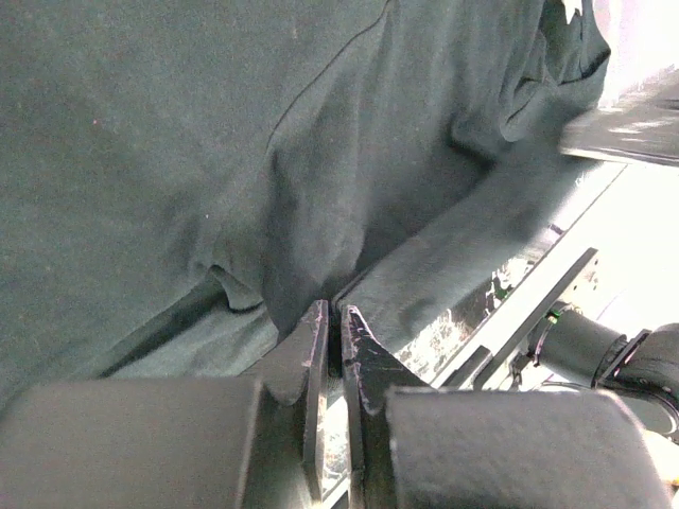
is the camera less than 33cm away from the black t-shirt at pixel (213, 159)
A. Yes
B. No
A
Report the depth value at pixel (231, 183).
A. 3.4cm
B. 1.6cm
C. 7.3cm
D. 15.3cm
D
Distance from camera to pixel (463, 348): does it exceed 20cm?
A. Yes
B. No
A
What depth would a depth sensor at the camera report for pixel (29, 174)?
A. 3.1cm
B. 12.0cm
C. 7.7cm
D. 4.9cm
B
What is the depth value of pixel (262, 87)?
A. 21.9cm
B. 10.1cm
C. 14.8cm
D. 6.8cm
C
